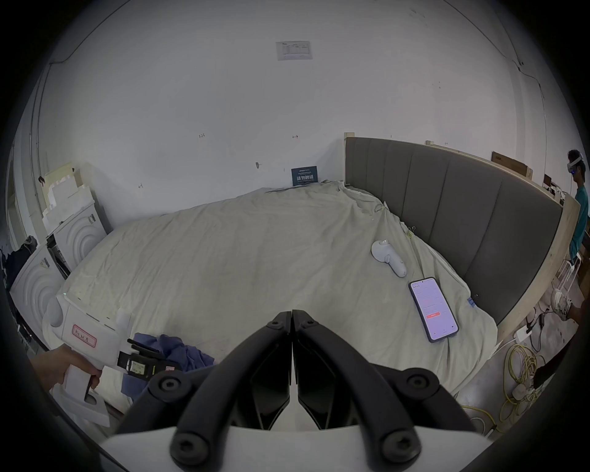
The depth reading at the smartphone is 0.262 meters.
